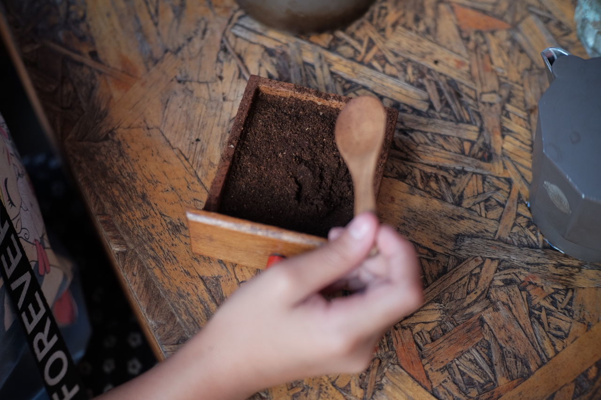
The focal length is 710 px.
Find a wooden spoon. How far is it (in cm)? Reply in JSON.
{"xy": [361, 145], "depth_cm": 37.8}
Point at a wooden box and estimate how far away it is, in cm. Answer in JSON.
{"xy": [253, 232], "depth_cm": 36.5}
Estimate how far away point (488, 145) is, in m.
0.449
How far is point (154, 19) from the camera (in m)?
0.493
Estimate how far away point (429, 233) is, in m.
0.417
